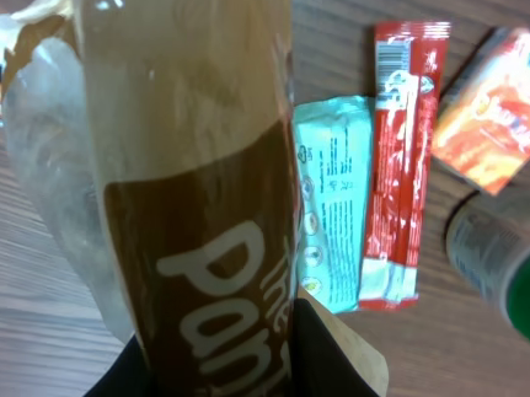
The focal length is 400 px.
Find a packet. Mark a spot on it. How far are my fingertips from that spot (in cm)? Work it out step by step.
Where the fingertips would meet: at (239, 320), depth ≈ 9.5 cm
Packet: at (411, 42), depth ≈ 19.0 cm
Forward = object depth − fingertip depth = 19.0 − 9.5 = 9.5 cm
Right of the fingertips ≈ 8.2 cm
Down from the fingertips ≈ -9.8 cm
Straight-line distance = √(forward² + right² + down²) = √(9.5² + 8.2² + (-9.8)²) = 15.9 cm
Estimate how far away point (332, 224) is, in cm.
22.1
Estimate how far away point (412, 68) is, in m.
0.191
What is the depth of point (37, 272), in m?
0.247
